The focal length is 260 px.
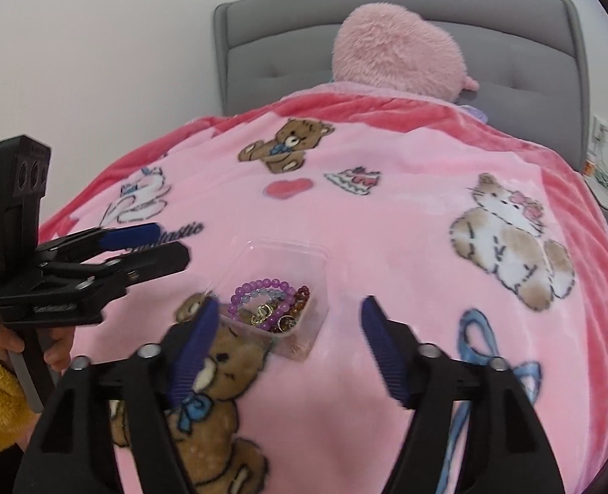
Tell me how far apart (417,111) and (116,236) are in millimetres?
635

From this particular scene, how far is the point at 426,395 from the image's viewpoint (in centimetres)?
5.8

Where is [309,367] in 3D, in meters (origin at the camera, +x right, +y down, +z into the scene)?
(0.006, 0.109, 0.216)

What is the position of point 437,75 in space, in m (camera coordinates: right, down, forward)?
(0.379, -0.463, 0.529)

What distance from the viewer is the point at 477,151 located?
16.78 inches

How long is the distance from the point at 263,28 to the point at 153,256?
3.787ft

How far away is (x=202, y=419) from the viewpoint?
0.601ft

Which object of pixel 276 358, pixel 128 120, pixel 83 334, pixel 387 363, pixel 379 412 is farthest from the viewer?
pixel 128 120

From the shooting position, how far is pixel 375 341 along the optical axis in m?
0.098

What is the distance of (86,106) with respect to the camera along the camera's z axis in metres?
0.579

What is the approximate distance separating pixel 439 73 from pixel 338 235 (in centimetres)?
59.7

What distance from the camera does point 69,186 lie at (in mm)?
629

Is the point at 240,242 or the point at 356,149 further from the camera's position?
the point at 356,149

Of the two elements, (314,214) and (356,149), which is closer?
(314,214)

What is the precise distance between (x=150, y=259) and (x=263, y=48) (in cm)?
110.7

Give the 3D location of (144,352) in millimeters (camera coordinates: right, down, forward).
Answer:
(-50, 35, 66)

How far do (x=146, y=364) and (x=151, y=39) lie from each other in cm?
121.2

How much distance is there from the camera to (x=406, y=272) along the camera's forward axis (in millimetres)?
270

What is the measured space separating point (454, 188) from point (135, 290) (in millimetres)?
524

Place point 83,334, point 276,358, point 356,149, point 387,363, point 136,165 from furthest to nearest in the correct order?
point 136,165, point 356,149, point 83,334, point 276,358, point 387,363

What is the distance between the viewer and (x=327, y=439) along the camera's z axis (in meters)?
0.163

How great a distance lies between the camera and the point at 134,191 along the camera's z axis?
514 mm

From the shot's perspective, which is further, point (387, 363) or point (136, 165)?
point (136, 165)
